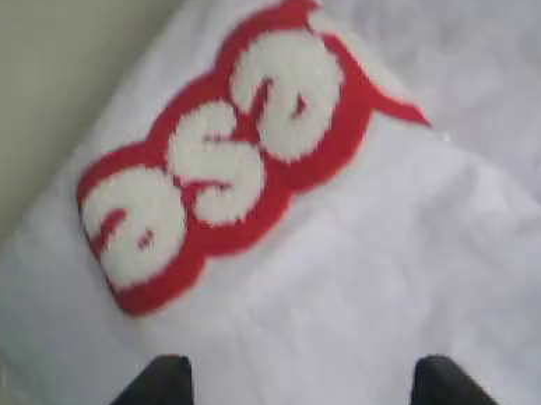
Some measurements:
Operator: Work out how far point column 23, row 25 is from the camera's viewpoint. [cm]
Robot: 39.1 centimetres
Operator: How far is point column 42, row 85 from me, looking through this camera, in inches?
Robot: 14.5 inches
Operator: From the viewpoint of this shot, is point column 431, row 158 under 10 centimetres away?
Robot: nope
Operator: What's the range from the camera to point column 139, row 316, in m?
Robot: 0.237 metres
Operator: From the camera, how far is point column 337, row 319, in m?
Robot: 0.218 metres
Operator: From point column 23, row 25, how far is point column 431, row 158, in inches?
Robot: 10.7 inches
